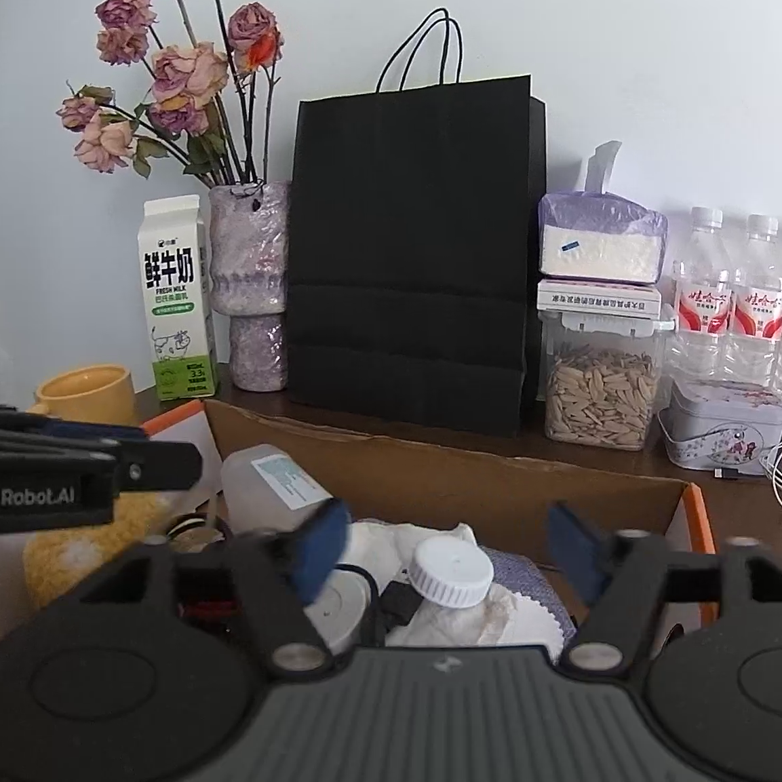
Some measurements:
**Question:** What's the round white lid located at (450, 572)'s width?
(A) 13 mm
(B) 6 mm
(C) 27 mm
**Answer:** C

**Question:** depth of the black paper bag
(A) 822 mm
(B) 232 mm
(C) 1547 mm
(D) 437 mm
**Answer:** D

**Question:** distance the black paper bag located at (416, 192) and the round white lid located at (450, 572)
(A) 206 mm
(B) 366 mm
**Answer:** B

